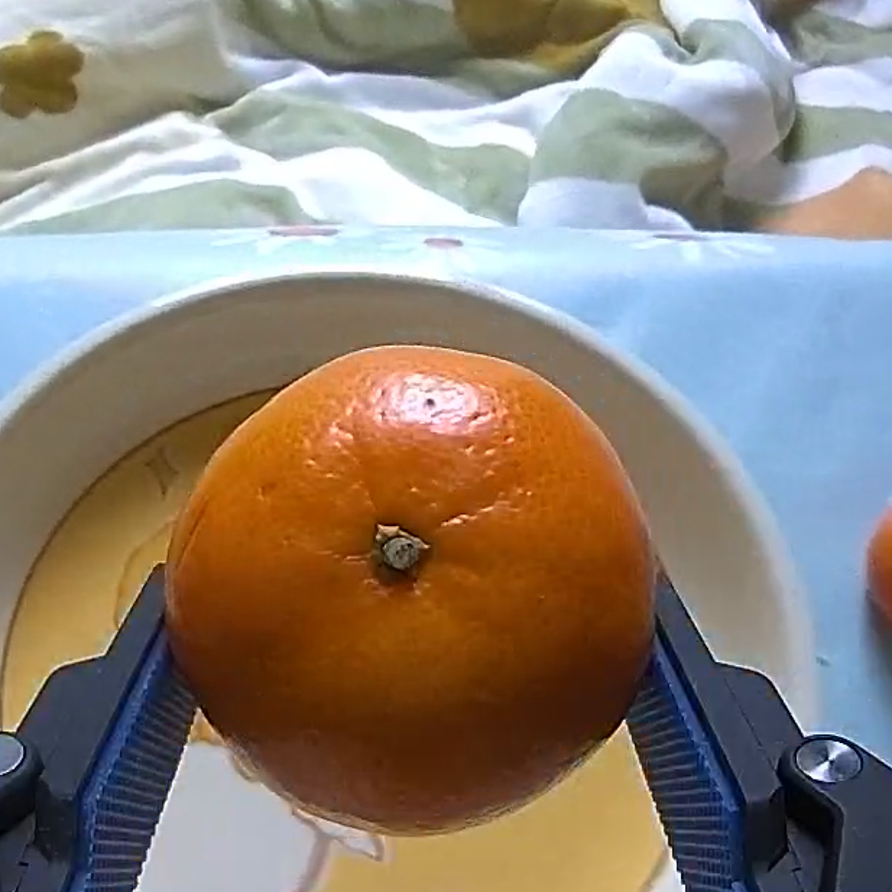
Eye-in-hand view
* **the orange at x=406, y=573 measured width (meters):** 0.053
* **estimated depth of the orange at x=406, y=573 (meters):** 0.083
